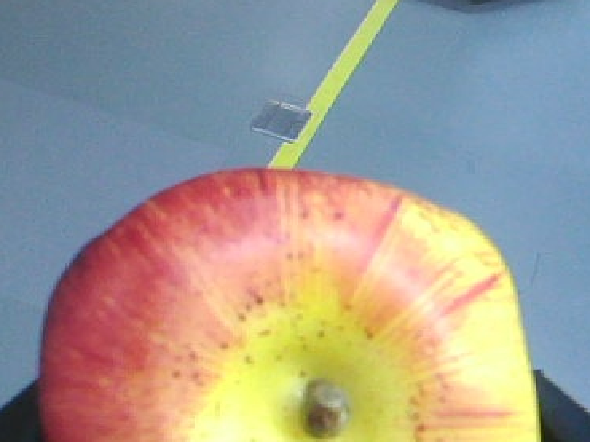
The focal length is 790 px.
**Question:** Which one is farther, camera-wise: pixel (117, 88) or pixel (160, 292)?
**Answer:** pixel (117, 88)

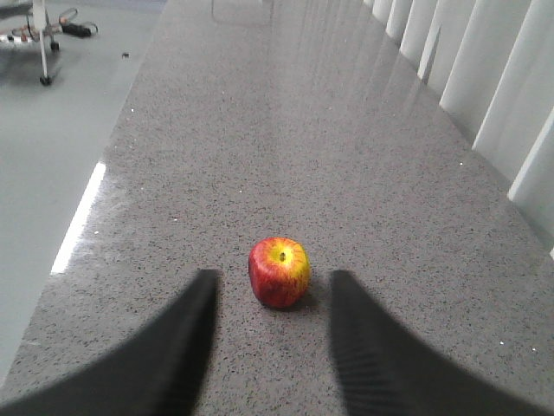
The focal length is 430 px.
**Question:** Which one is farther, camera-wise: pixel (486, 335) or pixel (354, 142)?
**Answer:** pixel (354, 142)

